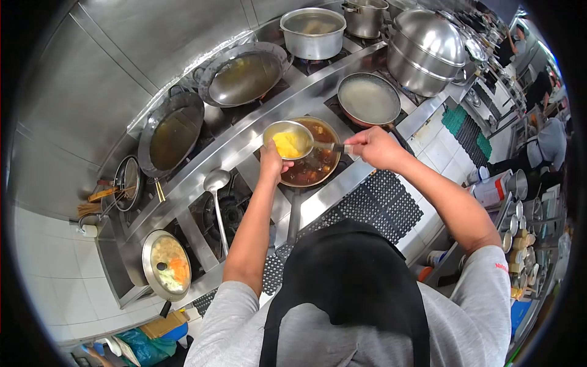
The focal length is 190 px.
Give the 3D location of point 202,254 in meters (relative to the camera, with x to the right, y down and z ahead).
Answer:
(-0.391, 0.326, 0.708)

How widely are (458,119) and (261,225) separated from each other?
2339 millimetres

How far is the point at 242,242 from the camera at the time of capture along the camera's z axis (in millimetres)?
389

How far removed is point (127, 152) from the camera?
0.704m

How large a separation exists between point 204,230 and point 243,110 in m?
0.540

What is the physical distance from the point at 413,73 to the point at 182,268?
1417mm

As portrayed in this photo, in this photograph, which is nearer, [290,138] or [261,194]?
[261,194]

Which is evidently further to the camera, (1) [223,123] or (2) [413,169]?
(1) [223,123]

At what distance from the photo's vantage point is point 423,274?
921 mm

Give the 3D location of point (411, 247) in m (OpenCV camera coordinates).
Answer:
(0.988, 0.565, 1.251)

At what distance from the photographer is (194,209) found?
0.760m

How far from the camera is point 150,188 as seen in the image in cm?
68.0

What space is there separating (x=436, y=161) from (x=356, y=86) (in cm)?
129.2

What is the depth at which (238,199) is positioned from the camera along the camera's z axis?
2.574 feet

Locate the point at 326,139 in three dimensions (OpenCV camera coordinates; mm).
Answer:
(126, -148, 680)

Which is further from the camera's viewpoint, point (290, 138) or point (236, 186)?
point (236, 186)

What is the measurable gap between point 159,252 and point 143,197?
0.267m

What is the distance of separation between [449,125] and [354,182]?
1.703m

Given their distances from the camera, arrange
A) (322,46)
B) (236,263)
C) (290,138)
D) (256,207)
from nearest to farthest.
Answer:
(236,263) → (256,207) → (290,138) → (322,46)

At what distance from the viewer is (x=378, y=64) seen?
957mm

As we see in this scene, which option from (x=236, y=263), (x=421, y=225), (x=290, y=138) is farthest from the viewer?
(x=421, y=225)

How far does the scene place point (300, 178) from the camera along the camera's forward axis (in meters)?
0.669

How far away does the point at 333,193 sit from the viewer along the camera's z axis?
72.3cm
